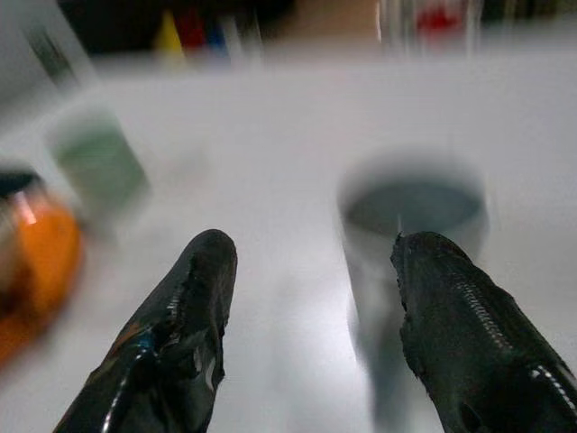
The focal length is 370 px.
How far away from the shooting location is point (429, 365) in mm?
79

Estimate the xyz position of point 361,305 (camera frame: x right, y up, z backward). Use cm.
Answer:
(4.8, -6.3, -25.2)

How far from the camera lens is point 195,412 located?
6.7 centimetres

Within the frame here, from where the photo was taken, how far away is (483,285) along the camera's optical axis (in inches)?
2.72

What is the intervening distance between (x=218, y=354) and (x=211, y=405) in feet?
0.035

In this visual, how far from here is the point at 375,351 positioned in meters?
0.228

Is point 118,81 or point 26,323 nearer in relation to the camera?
point 26,323

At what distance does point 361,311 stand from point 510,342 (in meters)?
0.197

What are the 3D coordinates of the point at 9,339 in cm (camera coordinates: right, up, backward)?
(-23.4, -10.3, -30.2)

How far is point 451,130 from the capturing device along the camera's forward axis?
0.370m

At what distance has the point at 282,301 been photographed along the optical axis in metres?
0.270

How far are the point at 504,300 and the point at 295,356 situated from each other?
0.192 metres

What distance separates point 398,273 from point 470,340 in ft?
0.127

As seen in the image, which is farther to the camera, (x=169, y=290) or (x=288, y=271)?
(x=288, y=271)

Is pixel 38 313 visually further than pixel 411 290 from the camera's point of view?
Yes

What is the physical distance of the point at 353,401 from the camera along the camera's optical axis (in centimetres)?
21.1

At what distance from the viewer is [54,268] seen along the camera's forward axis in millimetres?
345

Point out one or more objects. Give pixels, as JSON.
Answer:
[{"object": "grey mug", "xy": [415, 225]}]
